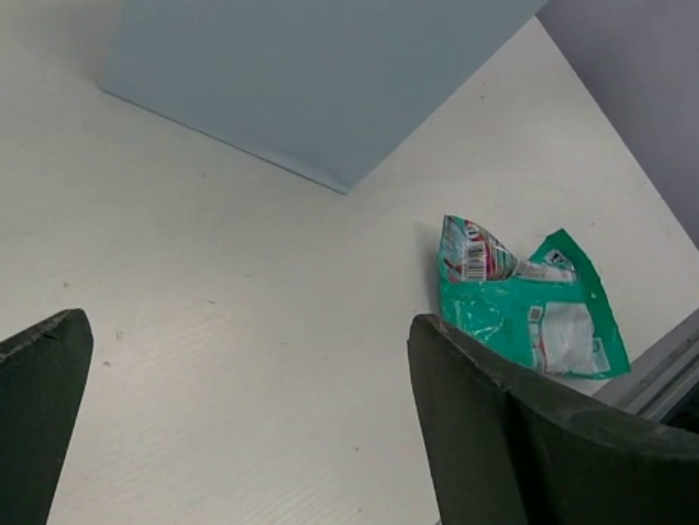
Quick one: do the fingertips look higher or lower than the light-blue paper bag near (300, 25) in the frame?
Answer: The fingertips are lower in the frame.
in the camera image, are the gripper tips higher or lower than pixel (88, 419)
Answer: The gripper tips are higher in the camera image.
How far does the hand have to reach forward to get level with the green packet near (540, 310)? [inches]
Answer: About 7.5 inches.
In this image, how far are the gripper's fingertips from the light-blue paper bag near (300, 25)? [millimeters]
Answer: Distance is 262 millimeters.
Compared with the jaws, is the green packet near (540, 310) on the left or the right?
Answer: Right for the green packet near (540, 310).
